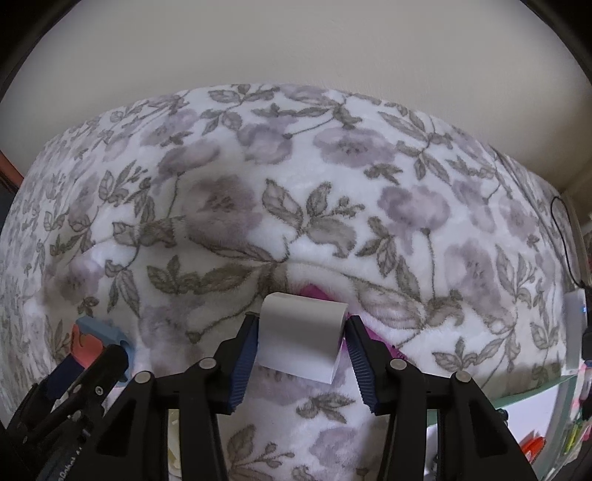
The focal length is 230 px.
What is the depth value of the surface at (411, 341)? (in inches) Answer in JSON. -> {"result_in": 5.2}
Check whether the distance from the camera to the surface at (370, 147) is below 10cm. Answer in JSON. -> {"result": false}
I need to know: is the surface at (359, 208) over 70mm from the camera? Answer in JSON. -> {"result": true}
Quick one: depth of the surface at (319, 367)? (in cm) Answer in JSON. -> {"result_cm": 10.9}
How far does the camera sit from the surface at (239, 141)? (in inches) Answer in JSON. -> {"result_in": 7.3}
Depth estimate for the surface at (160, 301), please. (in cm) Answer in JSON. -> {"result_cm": 13.9}
